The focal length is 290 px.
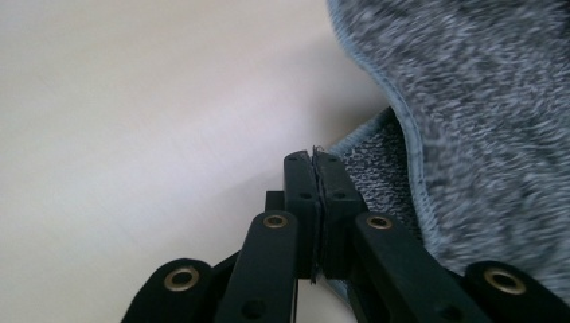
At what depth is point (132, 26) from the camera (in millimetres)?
178

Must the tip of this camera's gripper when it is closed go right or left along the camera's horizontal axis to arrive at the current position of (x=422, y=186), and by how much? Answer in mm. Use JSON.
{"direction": "right", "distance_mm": 41}

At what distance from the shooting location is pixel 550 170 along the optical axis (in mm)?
125

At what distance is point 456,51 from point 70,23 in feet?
0.755

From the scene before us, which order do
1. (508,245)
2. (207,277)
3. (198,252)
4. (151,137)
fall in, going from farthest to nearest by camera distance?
(151,137) > (198,252) > (508,245) > (207,277)

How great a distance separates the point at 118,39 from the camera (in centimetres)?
17.4

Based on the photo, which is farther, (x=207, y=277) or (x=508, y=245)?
(x=508, y=245)

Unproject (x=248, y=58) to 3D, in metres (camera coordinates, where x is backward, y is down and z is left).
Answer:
(-0.168, -0.059, 0.021)

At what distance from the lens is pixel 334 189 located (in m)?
0.085

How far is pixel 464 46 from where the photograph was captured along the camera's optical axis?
0.162 metres

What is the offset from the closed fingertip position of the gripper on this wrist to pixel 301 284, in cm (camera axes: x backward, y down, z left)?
(-0.9, 4.4, 0.3)

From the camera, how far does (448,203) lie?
0.114 m

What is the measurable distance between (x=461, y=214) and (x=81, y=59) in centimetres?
21.2

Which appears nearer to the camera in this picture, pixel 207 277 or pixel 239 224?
pixel 207 277

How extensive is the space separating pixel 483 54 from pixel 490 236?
109mm

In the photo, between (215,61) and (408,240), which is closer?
(408,240)

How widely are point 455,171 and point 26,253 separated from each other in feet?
0.622

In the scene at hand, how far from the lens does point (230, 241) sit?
0.130 m

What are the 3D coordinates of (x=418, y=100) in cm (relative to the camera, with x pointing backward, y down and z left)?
(-13.7, -2.9, -6.3)

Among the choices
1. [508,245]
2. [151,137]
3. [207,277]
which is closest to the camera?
[207,277]

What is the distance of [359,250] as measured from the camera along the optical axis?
2.81 inches

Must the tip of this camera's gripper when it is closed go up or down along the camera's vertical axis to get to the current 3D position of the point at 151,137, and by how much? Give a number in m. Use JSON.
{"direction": "up", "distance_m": 0.020}

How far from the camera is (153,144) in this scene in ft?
0.486

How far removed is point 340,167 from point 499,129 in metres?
0.097

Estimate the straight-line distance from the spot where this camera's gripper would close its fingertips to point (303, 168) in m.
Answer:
0.016

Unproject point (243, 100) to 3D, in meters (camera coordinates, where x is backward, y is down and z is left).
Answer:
(-0.157, -0.033, 0.022)
